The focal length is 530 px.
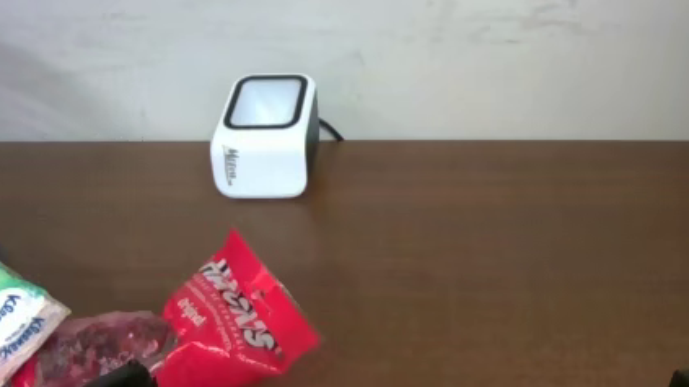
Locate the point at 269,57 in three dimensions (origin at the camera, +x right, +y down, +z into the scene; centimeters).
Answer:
(-8.2, -15.2, 60.9)

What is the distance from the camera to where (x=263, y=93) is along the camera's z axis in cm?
54.8

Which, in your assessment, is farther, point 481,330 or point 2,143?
point 2,143

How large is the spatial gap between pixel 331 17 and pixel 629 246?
14.89 inches

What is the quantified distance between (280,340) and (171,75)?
16.86 inches

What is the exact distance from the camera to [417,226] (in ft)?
1.50

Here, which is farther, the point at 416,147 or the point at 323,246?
the point at 416,147

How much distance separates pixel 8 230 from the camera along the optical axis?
51.1 centimetres

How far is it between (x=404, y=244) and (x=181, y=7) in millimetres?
370

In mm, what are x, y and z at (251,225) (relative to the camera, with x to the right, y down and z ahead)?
(-81, 28, 483)

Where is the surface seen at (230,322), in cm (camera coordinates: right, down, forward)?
(-6.4, 7.4, 31.2)

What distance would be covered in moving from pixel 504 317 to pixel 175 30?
0.48 m

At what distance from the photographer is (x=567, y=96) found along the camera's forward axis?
0.57m

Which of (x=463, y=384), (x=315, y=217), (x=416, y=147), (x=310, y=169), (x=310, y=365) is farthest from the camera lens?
(x=416, y=147)

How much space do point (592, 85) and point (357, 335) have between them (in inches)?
15.90

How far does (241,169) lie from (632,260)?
0.35 metres

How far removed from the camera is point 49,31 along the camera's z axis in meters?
0.64

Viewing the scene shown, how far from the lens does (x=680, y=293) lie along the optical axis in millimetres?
348

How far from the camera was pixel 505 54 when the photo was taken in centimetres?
56.2

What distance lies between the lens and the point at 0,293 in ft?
1.00

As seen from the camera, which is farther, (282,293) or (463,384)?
(282,293)

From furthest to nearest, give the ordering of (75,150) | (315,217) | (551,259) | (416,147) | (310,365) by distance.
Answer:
(75,150) > (416,147) > (315,217) > (551,259) > (310,365)

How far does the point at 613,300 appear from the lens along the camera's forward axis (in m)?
0.35
